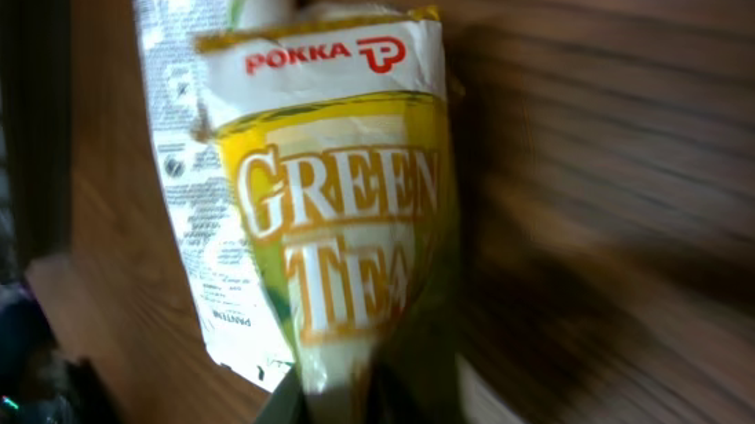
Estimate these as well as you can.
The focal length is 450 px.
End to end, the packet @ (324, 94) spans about 73 millimetres.
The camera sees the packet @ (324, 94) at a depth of 86 millimetres.
